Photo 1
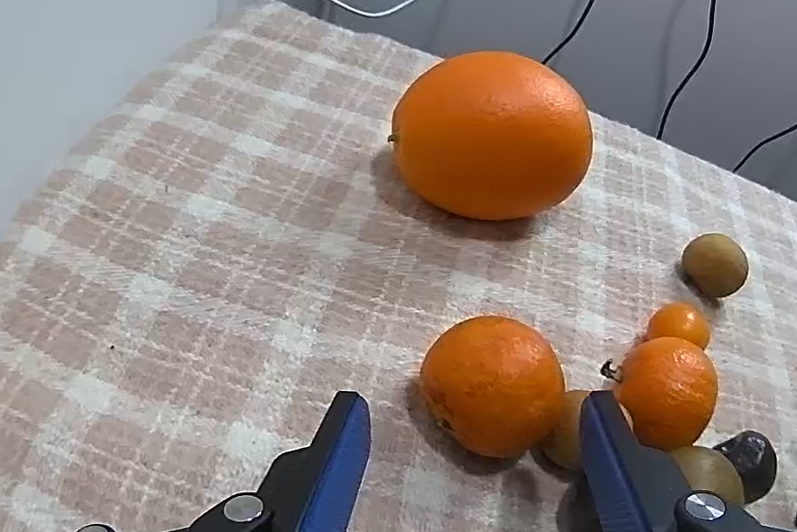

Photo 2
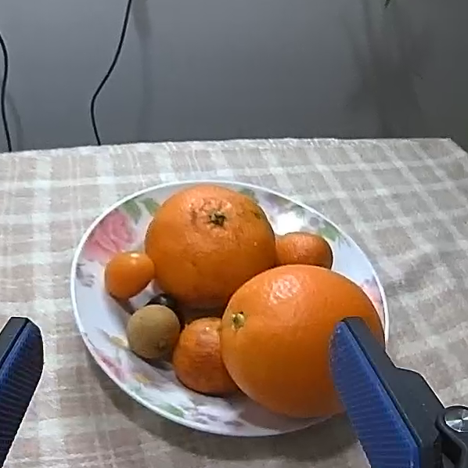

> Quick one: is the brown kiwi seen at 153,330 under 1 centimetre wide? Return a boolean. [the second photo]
False
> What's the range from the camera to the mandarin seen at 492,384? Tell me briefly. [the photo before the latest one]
The depth is 13.0 centimetres.
